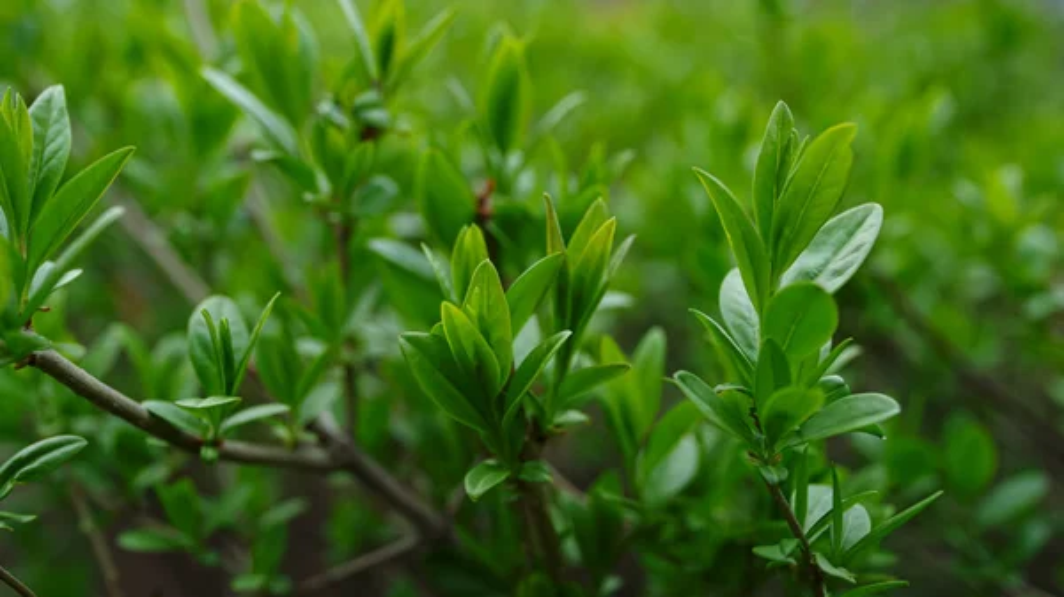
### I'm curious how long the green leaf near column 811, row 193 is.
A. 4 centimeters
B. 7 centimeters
A.

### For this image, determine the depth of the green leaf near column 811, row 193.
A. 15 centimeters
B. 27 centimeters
B.

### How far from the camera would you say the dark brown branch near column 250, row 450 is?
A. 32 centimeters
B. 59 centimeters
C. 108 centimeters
A.

